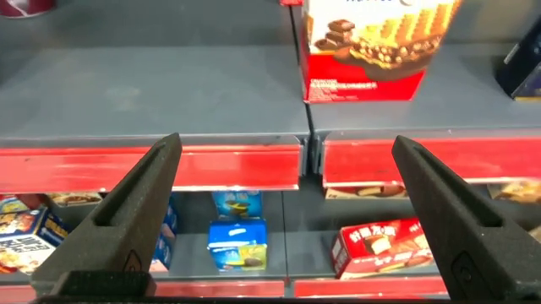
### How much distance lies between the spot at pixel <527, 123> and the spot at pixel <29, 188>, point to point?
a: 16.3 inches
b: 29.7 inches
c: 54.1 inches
a

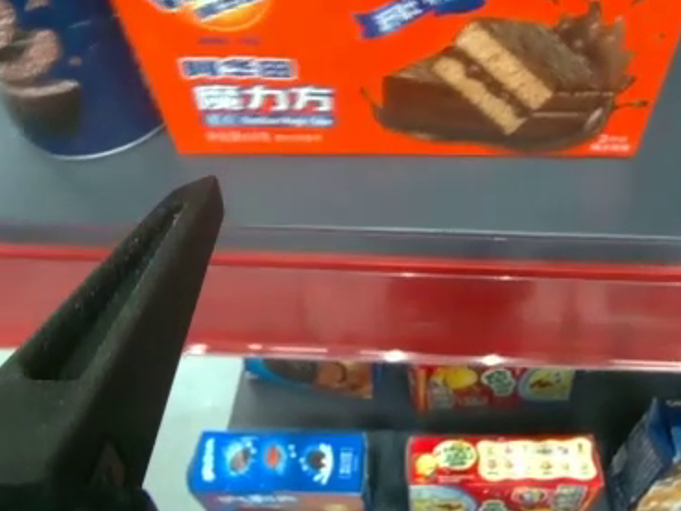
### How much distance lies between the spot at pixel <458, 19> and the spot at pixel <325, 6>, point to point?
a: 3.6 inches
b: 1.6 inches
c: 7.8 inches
b

